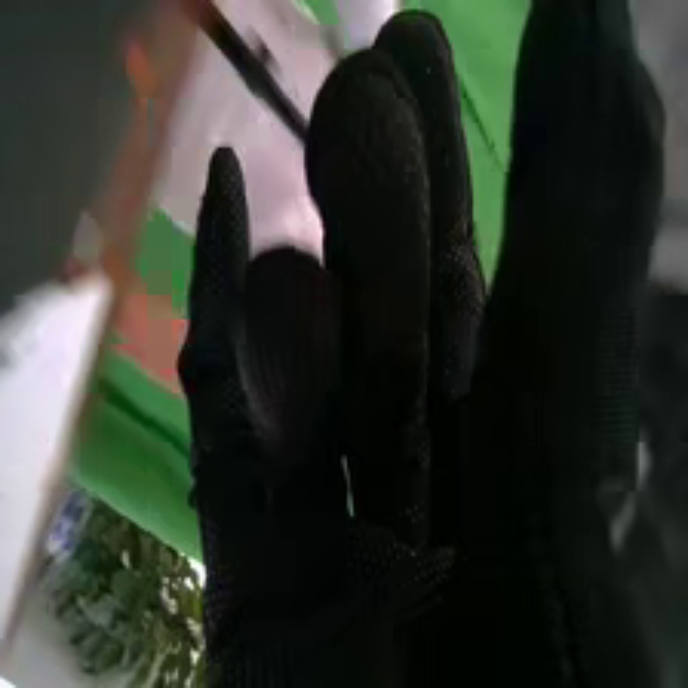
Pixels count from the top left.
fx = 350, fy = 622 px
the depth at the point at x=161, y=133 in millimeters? By my estimate, the point at x=161, y=133 is 338 millimetres from the camera.
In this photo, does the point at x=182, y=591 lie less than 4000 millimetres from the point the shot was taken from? Yes
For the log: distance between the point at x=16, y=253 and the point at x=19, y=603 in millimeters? Between the point at x=16, y=253 and the point at x=19, y=603, the distance is 337 millimetres.
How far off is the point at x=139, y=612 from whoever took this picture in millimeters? The distance from the camera to the point at x=139, y=612 is 2492 millimetres.
